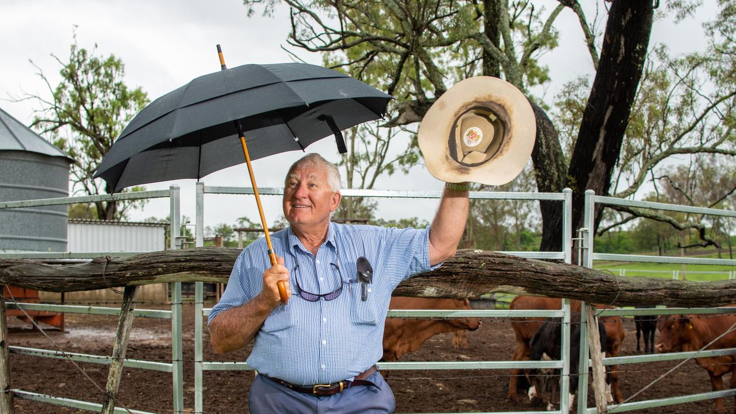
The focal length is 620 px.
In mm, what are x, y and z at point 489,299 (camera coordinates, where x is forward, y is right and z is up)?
(14859, 2937, -2229)

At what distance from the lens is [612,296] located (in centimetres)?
458

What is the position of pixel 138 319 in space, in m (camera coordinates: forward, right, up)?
(14.84, -5.54, -2.71)

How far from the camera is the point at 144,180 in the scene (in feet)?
10.2

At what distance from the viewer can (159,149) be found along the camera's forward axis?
10.6ft

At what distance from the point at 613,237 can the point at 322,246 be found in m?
67.7

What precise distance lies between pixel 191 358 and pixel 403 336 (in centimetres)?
320

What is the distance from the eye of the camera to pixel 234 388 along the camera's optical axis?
6.86 metres

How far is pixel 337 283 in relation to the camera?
2660 mm

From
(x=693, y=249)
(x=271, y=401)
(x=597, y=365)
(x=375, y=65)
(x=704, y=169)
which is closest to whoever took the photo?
(x=271, y=401)

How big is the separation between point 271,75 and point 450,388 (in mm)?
5450

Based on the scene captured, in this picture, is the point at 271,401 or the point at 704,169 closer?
the point at 271,401

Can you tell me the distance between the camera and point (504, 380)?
776 cm

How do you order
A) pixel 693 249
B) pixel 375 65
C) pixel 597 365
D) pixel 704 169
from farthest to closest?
pixel 693 249 > pixel 704 169 > pixel 375 65 > pixel 597 365

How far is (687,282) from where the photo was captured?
201 inches

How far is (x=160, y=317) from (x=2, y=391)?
1795mm

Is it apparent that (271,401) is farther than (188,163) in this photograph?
No

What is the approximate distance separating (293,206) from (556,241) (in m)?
6.48

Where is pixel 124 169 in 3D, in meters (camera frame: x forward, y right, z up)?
(3.13, -1.24, 0.19)

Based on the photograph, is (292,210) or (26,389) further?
(26,389)

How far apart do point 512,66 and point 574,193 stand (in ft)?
9.94

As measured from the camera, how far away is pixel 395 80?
35.8 feet

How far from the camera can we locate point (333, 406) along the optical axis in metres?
2.57
